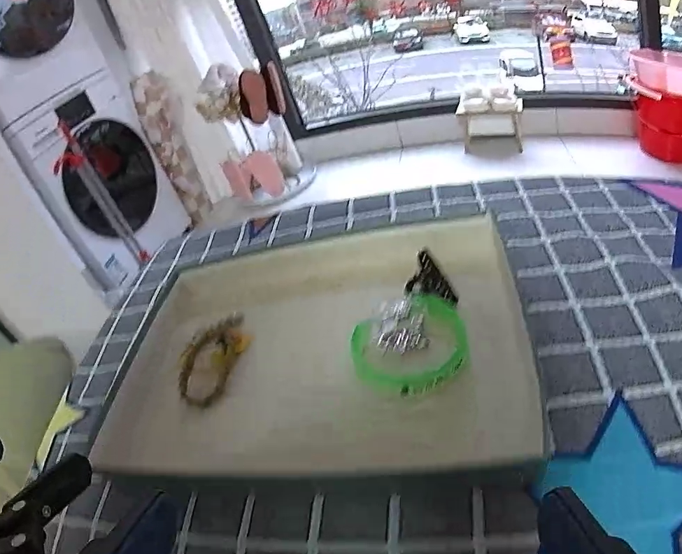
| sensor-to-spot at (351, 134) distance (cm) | 200 |
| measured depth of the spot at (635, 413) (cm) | 19 |
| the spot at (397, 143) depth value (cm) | 198 |
